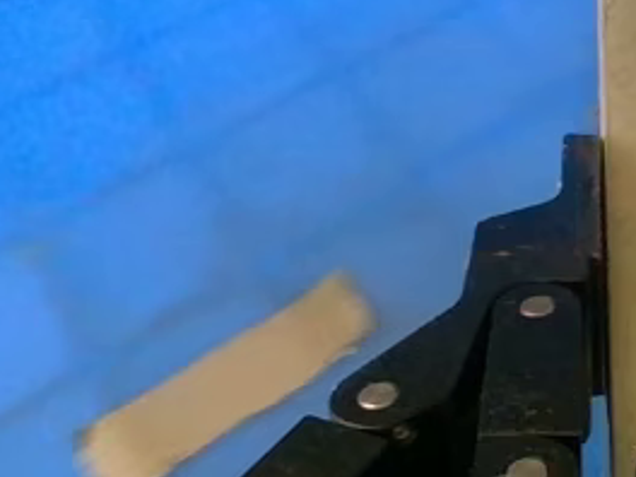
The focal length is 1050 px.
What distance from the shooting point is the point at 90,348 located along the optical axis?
235 millimetres

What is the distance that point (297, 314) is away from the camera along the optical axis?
22.7cm

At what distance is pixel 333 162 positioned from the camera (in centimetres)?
24.6

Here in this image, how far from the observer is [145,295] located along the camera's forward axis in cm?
23.9

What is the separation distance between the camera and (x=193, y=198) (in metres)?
0.25

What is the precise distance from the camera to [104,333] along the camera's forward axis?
0.24 meters
